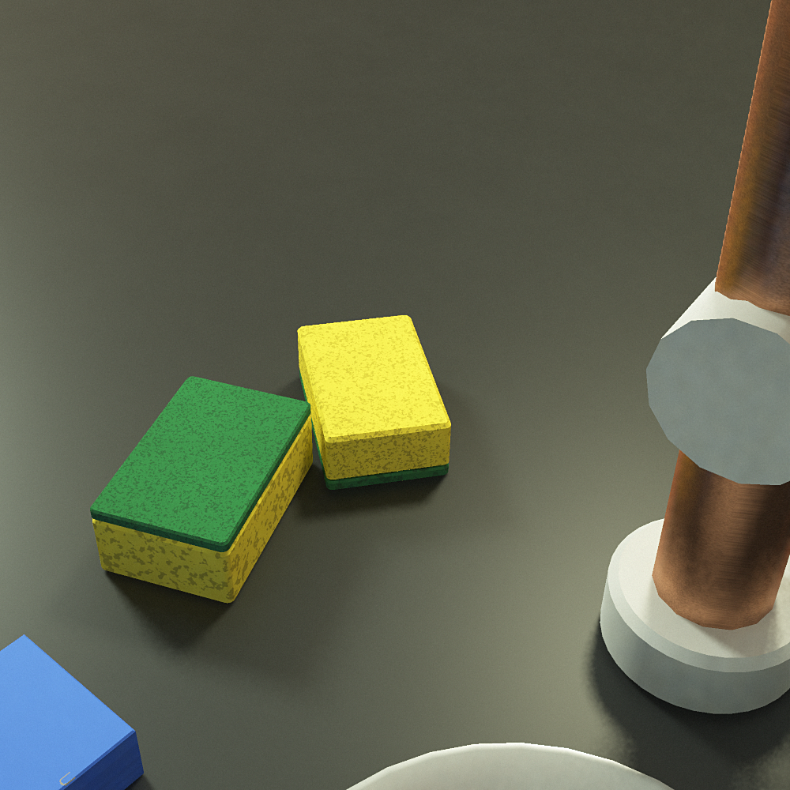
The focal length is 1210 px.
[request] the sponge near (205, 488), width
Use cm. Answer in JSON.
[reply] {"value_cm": 7.5}
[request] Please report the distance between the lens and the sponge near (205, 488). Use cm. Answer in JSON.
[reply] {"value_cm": 54.2}
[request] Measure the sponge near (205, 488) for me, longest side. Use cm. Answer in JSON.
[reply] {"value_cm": 10.8}
